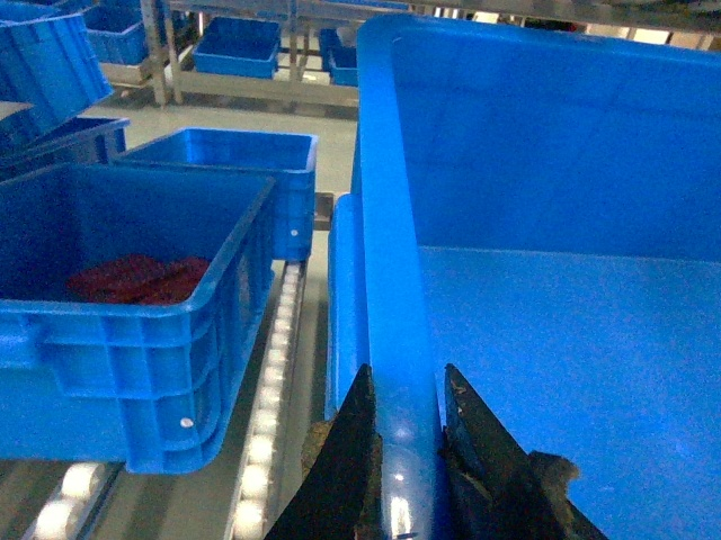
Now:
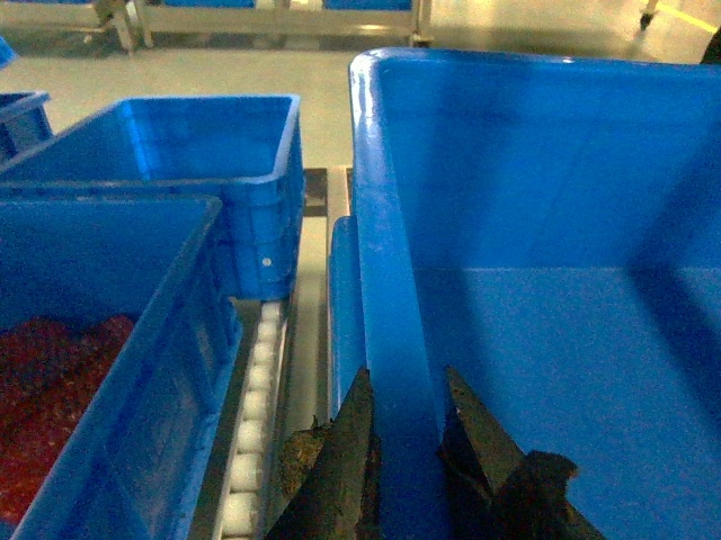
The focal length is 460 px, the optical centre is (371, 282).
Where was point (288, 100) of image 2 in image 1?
[309, 138]
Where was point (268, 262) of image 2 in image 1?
[295, 233]
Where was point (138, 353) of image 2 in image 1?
[241, 231]
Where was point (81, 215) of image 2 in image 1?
[181, 182]
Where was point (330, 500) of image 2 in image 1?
on the gripper
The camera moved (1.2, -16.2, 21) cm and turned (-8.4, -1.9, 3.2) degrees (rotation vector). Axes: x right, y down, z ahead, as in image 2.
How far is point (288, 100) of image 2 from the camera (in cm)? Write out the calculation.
Same point in image 1: (309, 138)
Lens distortion: small
With the camera's turn undone = (309, 138) rotated by (8.4, 1.9, -3.2) degrees = (311, 64)
Parallax in y = 64 - 100 = -36 px
Pixels from centre = 64 - 282 = -218 px
Depth = (focal length * move down - pixels from centre * move ahead) / parallax = (460 * (-16.2) - (-218) * 21) / (-36) = (-7452 - (-4578)) / (-36) = -2874 / (-36) = 79.8 cm
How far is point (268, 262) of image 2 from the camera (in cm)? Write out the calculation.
Same point in image 1: (295, 233)
Lens distortion: small
With the camera's turn undone = (295, 233) rotated by (8.4, 1.9, -3.2) degrees = (304, 168)
Parallax in y = 168 - 262 = -94 px
Pixels from centre = 168 - 282 = -114 px
Depth = (focal length * move down - pixels from centre * move ahead) / parallax = (460 * (-16.2) - (-114) * 21) / (-94) = (-7452 - (-2394)) / (-94) = -5058 / (-94) = 53.8 cm
